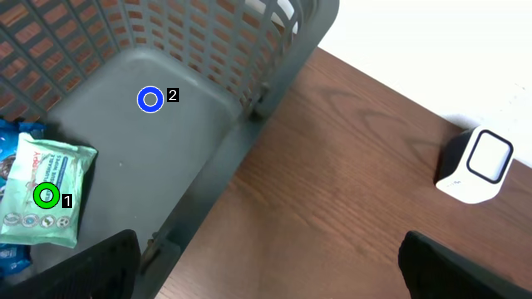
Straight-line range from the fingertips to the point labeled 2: 0.391 m.
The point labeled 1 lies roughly 0.332 m from the fingertips.
